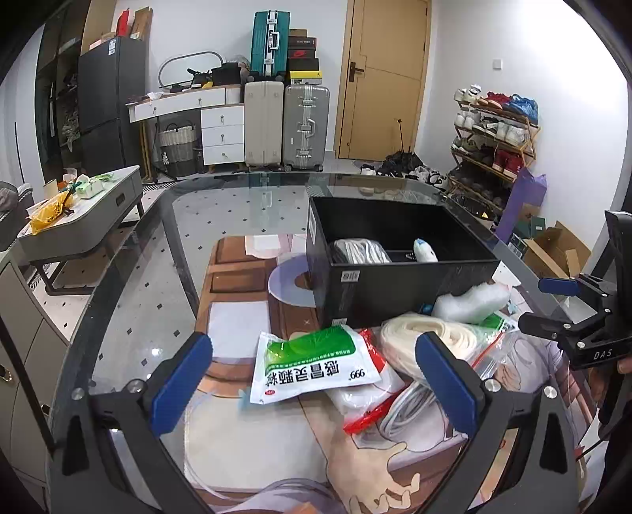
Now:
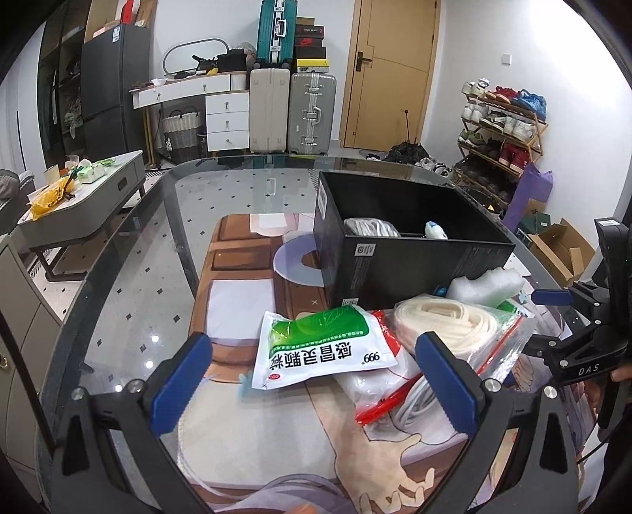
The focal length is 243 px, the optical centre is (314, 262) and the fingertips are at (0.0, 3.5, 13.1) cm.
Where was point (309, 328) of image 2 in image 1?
[301, 348]
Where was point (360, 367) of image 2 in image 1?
[347, 383]
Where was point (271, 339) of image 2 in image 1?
[267, 358]
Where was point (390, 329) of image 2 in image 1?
[376, 347]
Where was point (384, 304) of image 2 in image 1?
[373, 321]
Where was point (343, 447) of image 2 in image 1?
[333, 454]
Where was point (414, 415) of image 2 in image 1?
[398, 425]
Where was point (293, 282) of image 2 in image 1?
[286, 304]
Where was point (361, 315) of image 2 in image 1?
[349, 335]
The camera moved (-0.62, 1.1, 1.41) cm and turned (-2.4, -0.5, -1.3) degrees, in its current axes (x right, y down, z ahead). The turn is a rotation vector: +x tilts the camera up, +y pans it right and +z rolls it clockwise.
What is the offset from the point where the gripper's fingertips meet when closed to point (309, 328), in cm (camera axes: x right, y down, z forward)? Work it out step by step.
Match in image 1: (301, 348)
Lens distortion: small
With the camera's turn undone = (301, 348) rotated by (2.4, 0.5, 1.3) degrees = (301, 336)
Parallax in x = 301 − 309 = -8 px, too small to triangulate
Estimated depth ≈ 15.3 cm
Right of the camera = (x − centre x) × depth ÷ focal length = (309 − 314) × 15.3 ÷ 243 = -0.3 cm
Down from the camera = (y − centre y) × depth ÷ focal length = (328 − 262) × 15.3 ÷ 243 = 4.2 cm
Offset = (right, down, depth) − fingertips = (-0.3, 4.2, 15.3) − (0.0, 3.5, 13.1) = (-0.3, 0.7, 2.2) cm
Would the fingertips close on that exact spot? no
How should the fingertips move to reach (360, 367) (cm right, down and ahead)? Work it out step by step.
Match in image 1: (347, 383)
Lens distortion: small
With the camera's turn undone = (347, 383) rotated by (2.4, 0.5, 1.3) degrees = (346, 371)
Parallax in x = 346 − 360 = -14 px
Pixels from centre = 346 − 314 = 32 px
Depth = (focal length × move right − pixels from centre × move ahead) ÷ parallax = (243 × (-0.62) − 32 × 1.41) ÷ (-14) = (-150.66 − 45.12) ÷ (-14) = -195.78 ÷ (-14) = 14.0 cm
Right of the camera ≈ 2.9 cm
Down from the camera ≈ 6.5 cm
Offset = (right, down, depth) − fingertips = (2.9, 6.5, 14.0) − (0.0, 3.5, 13.1) = (2.9, 3.0, 0.9) cm
Would the fingertips close on that exact spot? no
